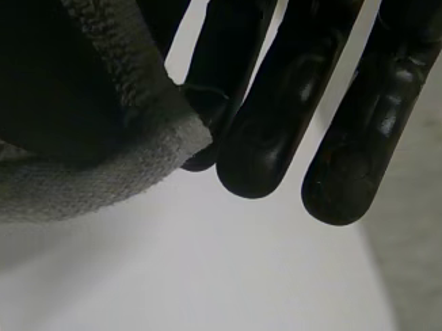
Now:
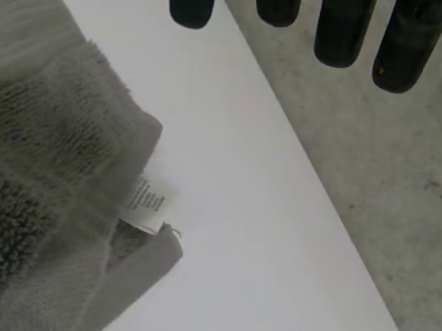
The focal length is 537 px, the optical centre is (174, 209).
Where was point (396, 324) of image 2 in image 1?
[375, 265]
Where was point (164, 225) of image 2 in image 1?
moved
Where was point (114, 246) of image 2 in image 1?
moved
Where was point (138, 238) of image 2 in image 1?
moved
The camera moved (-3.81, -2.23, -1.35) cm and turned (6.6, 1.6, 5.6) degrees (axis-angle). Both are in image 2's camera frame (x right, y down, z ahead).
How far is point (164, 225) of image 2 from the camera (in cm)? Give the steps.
In image 1: it moved, so can't triangulate
Depth ~ 29.5 cm
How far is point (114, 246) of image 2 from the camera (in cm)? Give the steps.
In image 1: it moved, so can't triangulate
Depth ~ 24.9 cm
